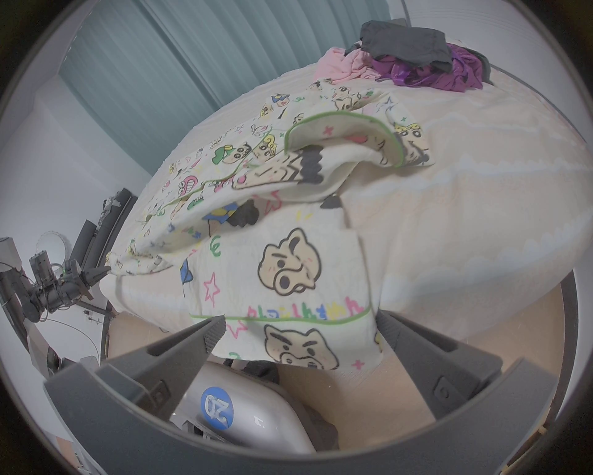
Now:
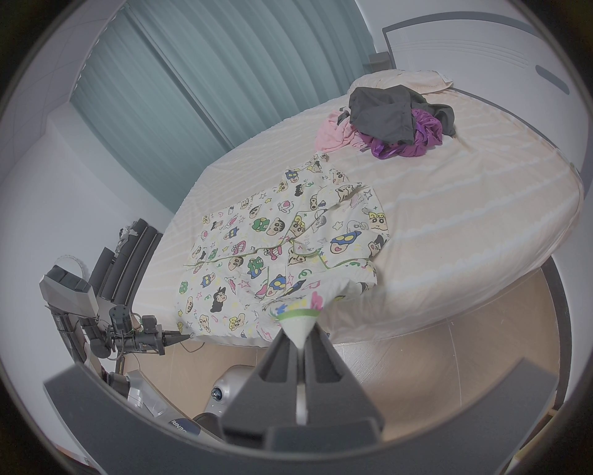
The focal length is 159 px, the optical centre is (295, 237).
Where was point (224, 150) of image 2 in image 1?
[213, 111]
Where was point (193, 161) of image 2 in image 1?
[180, 123]
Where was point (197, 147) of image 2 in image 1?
[185, 108]
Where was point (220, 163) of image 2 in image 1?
[206, 120]
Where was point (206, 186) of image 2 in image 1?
[185, 142]
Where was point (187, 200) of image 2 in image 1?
[165, 160]
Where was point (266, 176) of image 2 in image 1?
[247, 115]
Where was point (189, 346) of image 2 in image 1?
hidden
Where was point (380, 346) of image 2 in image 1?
hidden
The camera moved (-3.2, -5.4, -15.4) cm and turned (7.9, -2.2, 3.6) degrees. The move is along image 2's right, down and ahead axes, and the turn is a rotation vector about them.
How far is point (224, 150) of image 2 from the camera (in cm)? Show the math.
Match in image 1: (213, 111)
Lens distortion: too large to triangulate
Estimated depth: about 154.6 cm
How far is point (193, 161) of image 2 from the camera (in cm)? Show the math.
Match in image 1: (180, 123)
Lens distortion: too large to triangulate
Estimated depth: about 159.0 cm
